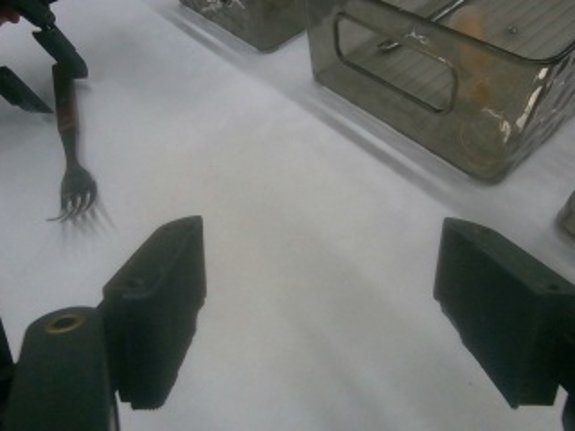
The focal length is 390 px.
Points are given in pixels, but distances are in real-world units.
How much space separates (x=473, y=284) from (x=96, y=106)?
308 mm

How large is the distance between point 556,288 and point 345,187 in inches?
6.22

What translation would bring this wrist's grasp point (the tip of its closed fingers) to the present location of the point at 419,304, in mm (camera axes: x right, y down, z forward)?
(52, 32, 66)

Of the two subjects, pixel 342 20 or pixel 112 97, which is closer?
pixel 342 20

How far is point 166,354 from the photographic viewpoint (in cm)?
7.2

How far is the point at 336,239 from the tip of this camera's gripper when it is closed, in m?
0.09

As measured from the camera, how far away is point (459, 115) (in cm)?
19.1

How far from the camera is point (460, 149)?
0.20 metres

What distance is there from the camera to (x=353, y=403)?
0.16 meters

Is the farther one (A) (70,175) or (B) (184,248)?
(A) (70,175)

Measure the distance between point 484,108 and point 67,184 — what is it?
9.89 inches

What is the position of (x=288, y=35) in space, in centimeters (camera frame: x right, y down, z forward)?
(0.1, -14.5, 31.4)

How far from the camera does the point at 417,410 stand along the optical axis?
0.15 metres

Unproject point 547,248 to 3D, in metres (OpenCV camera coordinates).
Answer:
(0.123, 0.016, 0.185)

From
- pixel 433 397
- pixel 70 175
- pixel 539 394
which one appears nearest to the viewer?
pixel 539 394

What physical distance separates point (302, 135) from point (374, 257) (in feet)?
0.32

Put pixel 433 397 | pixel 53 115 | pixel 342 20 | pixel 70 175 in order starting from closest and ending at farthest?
pixel 433 397, pixel 342 20, pixel 70 175, pixel 53 115

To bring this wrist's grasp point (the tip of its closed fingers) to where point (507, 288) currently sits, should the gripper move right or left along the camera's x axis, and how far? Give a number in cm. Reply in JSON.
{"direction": "right", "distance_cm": 3.4}

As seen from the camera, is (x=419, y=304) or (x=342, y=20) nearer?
(x=419, y=304)

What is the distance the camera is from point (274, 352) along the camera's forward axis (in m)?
0.18

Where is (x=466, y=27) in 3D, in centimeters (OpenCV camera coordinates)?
(12.3, -12.9, 26.8)

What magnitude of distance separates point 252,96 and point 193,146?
2.36 inches

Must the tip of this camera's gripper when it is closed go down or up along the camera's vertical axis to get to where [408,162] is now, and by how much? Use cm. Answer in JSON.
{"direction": "up", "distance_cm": 3.9}

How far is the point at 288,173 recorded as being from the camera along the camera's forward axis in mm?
236

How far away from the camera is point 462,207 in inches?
8.05

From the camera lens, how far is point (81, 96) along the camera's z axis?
0.32 metres

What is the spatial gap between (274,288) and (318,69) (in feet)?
0.52
